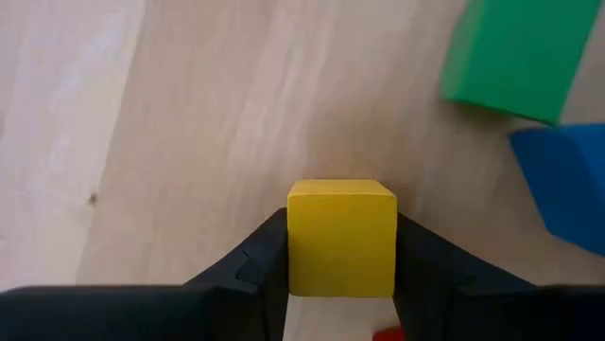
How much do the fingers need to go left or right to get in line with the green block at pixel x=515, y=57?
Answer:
4.6 centimetres right, roughly.
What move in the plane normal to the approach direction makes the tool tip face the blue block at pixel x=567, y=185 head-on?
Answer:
You'd go 6.3 centimetres right and 2.3 centimetres up.
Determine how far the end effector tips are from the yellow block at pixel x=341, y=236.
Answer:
Looks like 2.8 centimetres.
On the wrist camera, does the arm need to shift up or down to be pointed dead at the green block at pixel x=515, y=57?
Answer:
The gripper should go up.
